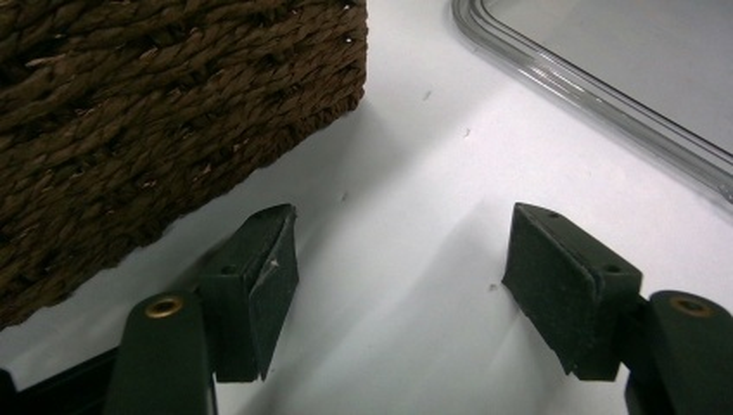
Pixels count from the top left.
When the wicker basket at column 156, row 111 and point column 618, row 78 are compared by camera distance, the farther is point column 618, row 78.
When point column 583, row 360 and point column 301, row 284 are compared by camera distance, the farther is point column 301, row 284.
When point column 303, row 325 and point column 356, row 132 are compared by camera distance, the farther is point column 356, row 132.
